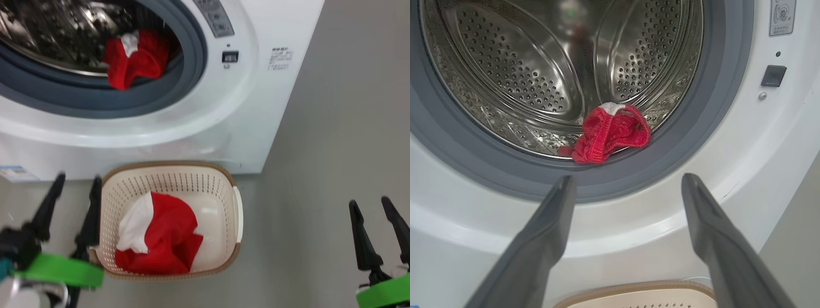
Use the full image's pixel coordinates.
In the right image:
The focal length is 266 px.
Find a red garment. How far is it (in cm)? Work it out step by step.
Location: (609, 134)
Edge pixels: (596, 107), (614, 151)
Apparent size = √((614 − 596)² + (151 − 107)²) = 48 px
Physical size ≈ 6.4 cm
Distance = focal length × physical size ÷ apparent size = 266 × 6.4 ÷ 48 = 35.5 cm
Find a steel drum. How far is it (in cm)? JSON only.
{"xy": [525, 56], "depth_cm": 55.3}
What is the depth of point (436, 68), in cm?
27.0
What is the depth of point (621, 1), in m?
0.49
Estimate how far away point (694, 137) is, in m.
0.30
